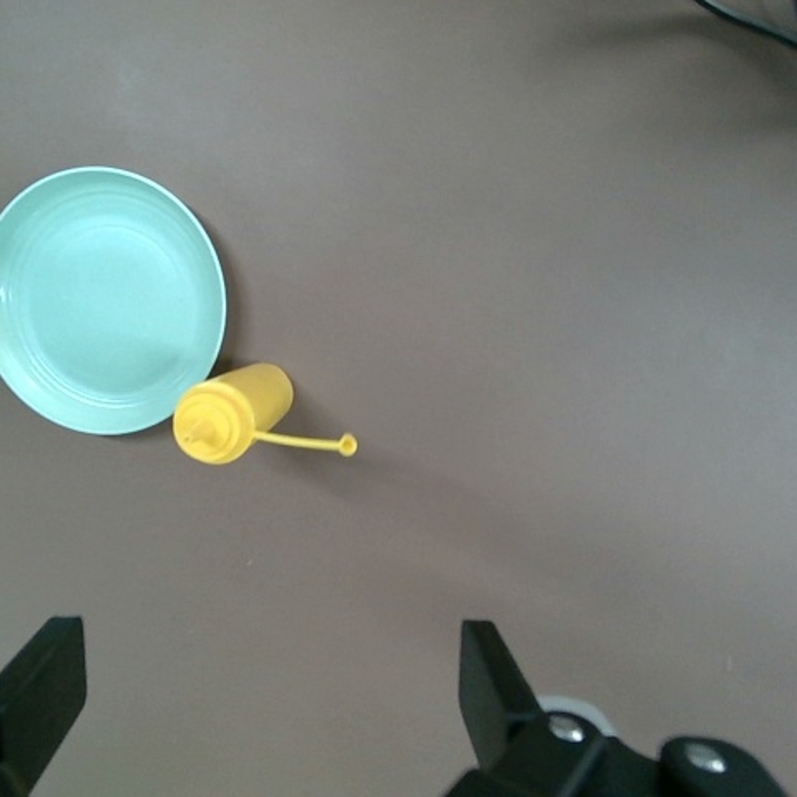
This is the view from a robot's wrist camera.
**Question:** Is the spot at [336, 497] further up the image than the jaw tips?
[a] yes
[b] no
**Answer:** a

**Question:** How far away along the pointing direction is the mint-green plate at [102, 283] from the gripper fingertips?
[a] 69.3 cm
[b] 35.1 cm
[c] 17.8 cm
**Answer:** b

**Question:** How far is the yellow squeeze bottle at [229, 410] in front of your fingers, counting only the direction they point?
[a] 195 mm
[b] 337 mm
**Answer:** a

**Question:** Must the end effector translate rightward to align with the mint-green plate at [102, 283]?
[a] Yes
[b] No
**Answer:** b

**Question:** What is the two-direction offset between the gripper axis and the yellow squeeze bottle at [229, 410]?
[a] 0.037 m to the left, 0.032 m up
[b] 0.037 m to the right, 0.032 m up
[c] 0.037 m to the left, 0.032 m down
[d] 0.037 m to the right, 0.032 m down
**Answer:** a

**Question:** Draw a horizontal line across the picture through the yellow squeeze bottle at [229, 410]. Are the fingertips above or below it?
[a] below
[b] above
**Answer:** a

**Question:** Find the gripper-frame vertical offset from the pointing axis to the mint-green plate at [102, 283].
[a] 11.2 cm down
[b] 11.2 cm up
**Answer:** b

